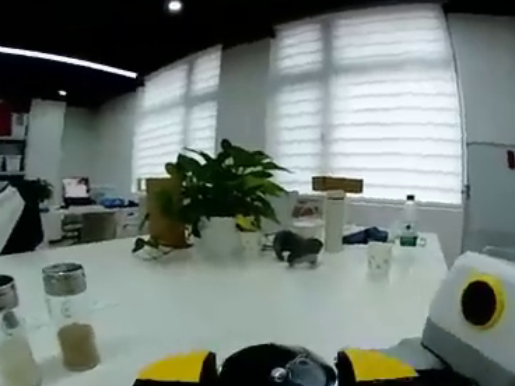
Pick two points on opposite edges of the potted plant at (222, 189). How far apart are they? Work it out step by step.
Real size ≈ 33.1 cm
Opposite edges: (183, 153), (260, 224)
Size in pixels = √((260 - 183)² + (224 - 153)²) = 105 px
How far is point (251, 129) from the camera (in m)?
2.744
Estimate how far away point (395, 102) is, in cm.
208.1
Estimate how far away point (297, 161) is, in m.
2.548
